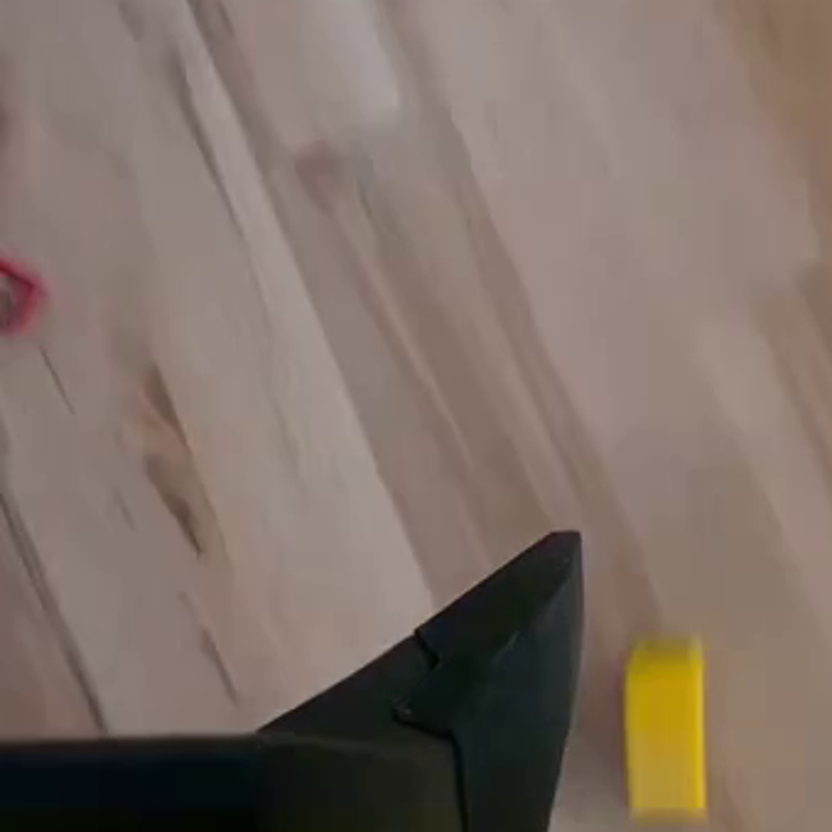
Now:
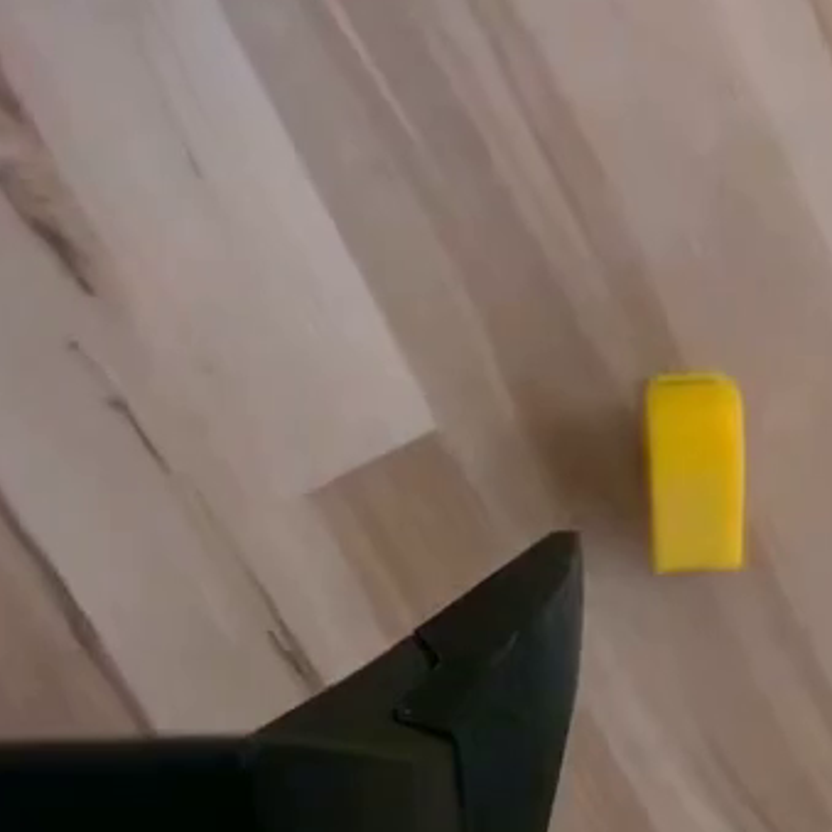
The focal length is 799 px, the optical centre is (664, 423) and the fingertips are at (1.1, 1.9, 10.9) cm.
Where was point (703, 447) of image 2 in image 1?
[672, 699]
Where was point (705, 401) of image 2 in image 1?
[676, 655]
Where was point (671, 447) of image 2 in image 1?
[644, 699]
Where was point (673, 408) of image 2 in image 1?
[648, 662]
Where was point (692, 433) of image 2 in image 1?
[664, 686]
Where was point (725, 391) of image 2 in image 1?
[693, 647]
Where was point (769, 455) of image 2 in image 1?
[732, 709]
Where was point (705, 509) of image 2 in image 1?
[672, 755]
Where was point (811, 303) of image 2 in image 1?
[769, 579]
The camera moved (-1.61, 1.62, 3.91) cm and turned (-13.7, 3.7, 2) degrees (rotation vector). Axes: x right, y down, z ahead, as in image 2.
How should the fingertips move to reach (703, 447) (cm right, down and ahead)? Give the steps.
In image 1: (672, 699)
Lens distortion: small
Without the rotation = (672, 699) rotated by (13.7, -3.7, -2) degrees = (627, 499)
Parallax in x = 627 − 703 = -76 px
Pixels from centre = 627 − 664 = -37 px
Depth = (focal length × move right − pixels from centre × move ahead) / parallax = (799 × (-1.61) − (-37) × 3.91) / (-76) = (-1286.39 − (-144.67)) / (-76) = -1141.72 / (-76) = 15.0 cm
Right of the camera = (x − centre x) × depth / focal length = (703 − 664) × 15.0 / 799 = 0.7 cm
Down from the camera = (y − centre y) × depth / focal length = (447 − 423) × 15.0 / 799 = 0.5 cm
From the fingertips = (right, down, depth) − fingertips = (0.7, 0.5, 15.0) − (1.1, 1.9, 10.9) = (-0.4, -1.4, 4.1) cm
Is that point where the fingertips would close? no
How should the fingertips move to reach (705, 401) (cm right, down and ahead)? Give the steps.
In image 1: (676, 655)
Lens distortion: small
Without the rotation = (676, 655) rotated by (13.7, -3.7, -2) degrees = (629, 458)
Parallax in x = 629 − 705 = -76 px
Pixels from centre = 629 − 664 = -35 px
Depth = (focal length × move right − pixels from centre × move ahead) / parallax = (799 × (-1.61) − (-35) × 3.91) / (-76) = (-1286.39 − (-136.85)) / (-76) = -1149.54 / (-76) = 15.1 cm
Right of the camera = (x − centre x) × depth / focal length = (705 − 664) × 15.1 / 799 = 0.8 cm
Down from the camera = (y − centre y) × depth / focal length = (401 − 423) × 15.1 / 799 = -0.4 cm
From the fingertips = (right, down, depth) − fingertips = (0.8, -0.4, 15.1) − (1.1, 1.9, 10.9) = (-0.3, -2.3, 4.2) cm
Is that point where the fingertips would close? no
